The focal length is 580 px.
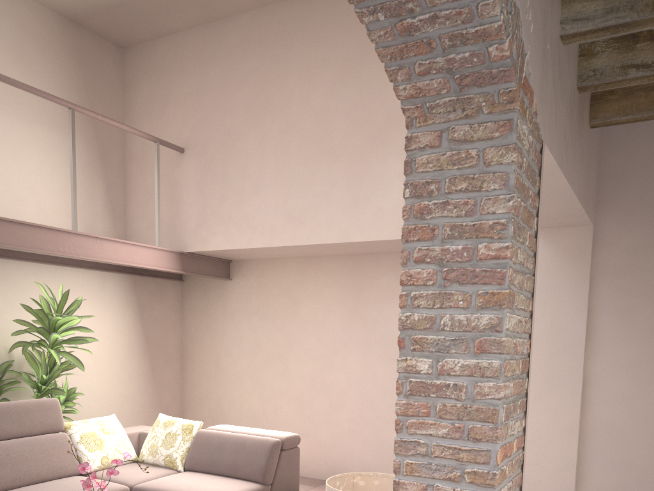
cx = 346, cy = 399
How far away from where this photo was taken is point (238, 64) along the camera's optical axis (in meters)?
5.15

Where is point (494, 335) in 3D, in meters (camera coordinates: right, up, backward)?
(0.50, 0.22, -1.97)

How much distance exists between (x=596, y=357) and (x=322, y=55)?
129 inches

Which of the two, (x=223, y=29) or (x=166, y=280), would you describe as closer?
(x=223, y=29)

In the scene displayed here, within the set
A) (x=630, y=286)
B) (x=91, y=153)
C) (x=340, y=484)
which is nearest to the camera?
(x=340, y=484)

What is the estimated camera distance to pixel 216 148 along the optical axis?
17.6 feet

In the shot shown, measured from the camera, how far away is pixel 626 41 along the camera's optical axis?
2.70 meters

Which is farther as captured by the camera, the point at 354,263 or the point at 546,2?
the point at 354,263

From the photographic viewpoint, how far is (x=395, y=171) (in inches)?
179

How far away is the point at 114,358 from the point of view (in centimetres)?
587

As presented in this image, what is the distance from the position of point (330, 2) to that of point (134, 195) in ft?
8.60

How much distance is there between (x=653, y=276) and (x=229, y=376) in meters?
4.23

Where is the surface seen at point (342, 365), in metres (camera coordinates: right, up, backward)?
(-0.05, 0.34, -5.69)

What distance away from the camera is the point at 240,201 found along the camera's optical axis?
5270 millimetres

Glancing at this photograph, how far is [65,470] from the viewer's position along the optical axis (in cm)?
421

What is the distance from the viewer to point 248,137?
5.17m

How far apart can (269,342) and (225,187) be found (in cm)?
158

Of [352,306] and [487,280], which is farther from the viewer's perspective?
[352,306]

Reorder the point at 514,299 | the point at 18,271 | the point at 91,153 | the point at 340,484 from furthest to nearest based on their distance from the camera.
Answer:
the point at 91,153 → the point at 18,271 → the point at 340,484 → the point at 514,299

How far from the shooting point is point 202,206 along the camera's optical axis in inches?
216

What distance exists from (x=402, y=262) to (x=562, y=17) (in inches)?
49.6

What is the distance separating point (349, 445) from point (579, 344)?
99.0 inches

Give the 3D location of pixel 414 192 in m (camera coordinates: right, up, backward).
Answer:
(0.24, 0.74, -2.06)
